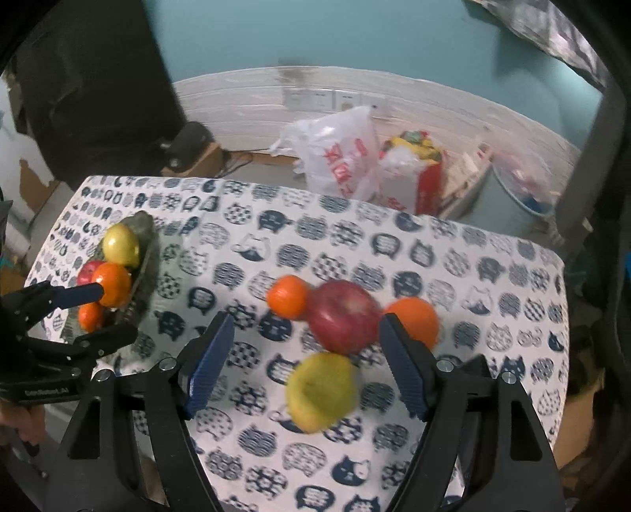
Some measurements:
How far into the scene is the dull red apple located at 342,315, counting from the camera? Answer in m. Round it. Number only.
0.21
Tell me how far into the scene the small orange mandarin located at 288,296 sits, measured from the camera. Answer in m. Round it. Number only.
0.24
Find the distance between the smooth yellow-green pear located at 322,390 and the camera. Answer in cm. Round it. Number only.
18
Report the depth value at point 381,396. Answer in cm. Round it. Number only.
22
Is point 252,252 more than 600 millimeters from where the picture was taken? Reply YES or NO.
NO
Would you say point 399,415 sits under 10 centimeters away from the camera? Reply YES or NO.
NO
